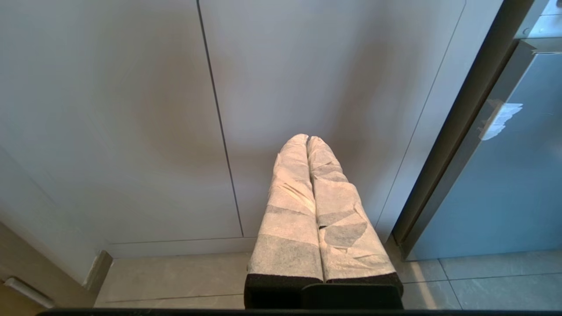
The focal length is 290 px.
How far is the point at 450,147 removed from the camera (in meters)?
0.709

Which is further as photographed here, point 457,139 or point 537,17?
point 457,139

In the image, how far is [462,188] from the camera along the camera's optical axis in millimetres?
724

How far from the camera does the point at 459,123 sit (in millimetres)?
668

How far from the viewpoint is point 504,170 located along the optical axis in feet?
2.241

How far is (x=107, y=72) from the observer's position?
1.708 ft

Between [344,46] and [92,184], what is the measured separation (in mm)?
667

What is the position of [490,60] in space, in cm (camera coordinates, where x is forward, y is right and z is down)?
(56.9, 42.1, -19.6)

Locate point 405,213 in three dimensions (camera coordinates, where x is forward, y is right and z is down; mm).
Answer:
(950, 419, 179)

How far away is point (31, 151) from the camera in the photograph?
624 mm

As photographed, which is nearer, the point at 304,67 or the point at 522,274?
the point at 304,67

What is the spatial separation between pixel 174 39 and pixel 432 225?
0.825m

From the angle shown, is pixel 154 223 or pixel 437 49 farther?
pixel 154 223

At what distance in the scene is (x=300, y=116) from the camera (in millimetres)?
631

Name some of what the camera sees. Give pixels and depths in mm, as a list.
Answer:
- pale cabinet doors [131, 109]: 580 mm

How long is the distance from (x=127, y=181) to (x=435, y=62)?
746 millimetres

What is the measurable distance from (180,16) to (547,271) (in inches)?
53.38

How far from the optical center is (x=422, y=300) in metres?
0.928
